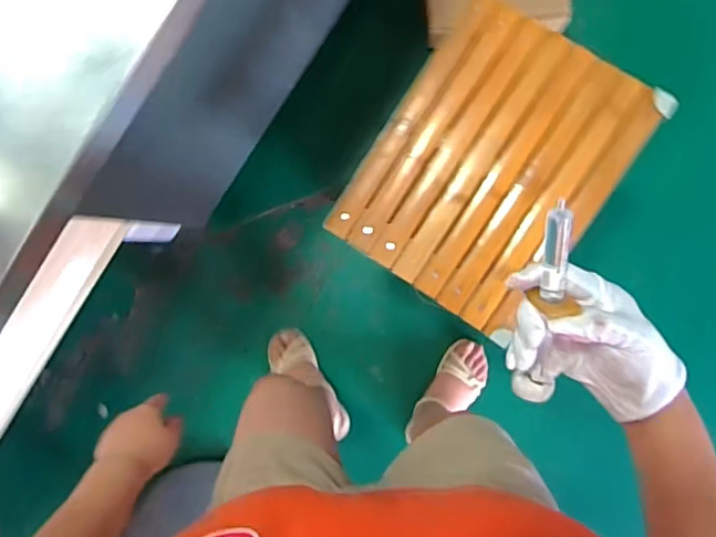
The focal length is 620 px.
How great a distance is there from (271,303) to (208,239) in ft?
0.641

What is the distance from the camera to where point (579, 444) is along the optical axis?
43.49 inches

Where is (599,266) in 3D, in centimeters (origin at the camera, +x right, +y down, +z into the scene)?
(78.8, -0.6, 200.6)

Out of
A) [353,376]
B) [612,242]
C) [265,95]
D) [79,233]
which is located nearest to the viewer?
[79,233]

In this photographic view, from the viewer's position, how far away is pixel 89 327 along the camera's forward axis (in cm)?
134.6

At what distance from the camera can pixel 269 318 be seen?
137.3cm

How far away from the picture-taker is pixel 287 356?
1275 millimetres

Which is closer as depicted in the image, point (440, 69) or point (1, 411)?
point (440, 69)

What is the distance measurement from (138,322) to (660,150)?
1.618 meters

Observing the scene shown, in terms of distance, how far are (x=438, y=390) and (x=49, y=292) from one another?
0.745 metres

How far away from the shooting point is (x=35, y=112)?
65.5cm

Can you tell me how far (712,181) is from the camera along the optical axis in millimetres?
1814

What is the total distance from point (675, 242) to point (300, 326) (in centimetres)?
123.0

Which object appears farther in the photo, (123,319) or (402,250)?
(123,319)

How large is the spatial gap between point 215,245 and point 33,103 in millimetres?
711

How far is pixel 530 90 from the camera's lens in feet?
2.515

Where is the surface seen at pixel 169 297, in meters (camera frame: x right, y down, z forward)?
(-0.413, 0.064, 1.371)

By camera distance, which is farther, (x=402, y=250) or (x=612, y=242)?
(x=612, y=242)

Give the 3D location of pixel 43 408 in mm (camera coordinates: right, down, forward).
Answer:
(-685, 305, 1370)

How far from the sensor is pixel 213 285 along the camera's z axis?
137.0 centimetres

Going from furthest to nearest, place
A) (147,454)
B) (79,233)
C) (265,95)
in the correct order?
(265,95) → (79,233) → (147,454)

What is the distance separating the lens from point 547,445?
114.3 cm

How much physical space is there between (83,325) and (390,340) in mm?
657
